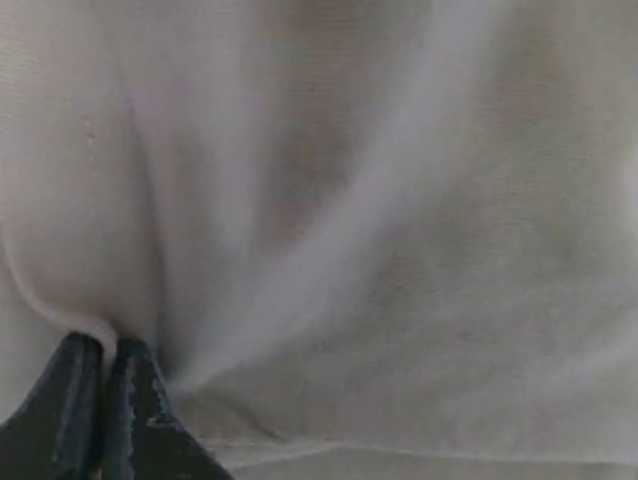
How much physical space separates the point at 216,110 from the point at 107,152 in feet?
0.05

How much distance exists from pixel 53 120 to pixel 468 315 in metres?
0.07

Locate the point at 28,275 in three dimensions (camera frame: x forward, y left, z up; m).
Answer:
(0.136, 0.042, -0.005)

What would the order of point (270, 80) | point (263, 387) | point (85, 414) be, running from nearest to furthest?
point (85, 414) → point (270, 80) → point (263, 387)

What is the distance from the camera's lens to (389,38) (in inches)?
5.25

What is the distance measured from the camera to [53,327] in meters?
0.14

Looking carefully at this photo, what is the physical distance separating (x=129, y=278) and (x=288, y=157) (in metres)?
0.03

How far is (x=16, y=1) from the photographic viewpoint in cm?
12.0

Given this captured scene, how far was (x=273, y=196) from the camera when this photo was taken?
137 millimetres

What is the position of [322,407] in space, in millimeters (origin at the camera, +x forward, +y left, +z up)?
(155, 0, -26)

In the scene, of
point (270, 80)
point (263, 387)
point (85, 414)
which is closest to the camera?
point (85, 414)

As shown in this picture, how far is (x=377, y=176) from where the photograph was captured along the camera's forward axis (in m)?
0.14

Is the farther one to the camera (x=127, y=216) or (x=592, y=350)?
(x=592, y=350)

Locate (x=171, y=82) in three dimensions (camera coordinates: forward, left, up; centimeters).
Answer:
(12.7, 2.0, 2.1)

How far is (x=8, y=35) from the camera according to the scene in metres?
0.12

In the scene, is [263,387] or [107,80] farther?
[263,387]

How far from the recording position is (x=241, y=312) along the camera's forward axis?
5.62 inches

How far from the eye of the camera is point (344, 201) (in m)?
0.14

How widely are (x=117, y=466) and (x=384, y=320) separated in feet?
0.22

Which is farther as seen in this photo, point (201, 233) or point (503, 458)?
point (503, 458)

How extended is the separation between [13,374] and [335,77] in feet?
0.22

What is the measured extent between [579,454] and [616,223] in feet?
0.14

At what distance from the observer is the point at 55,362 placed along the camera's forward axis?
0.13m
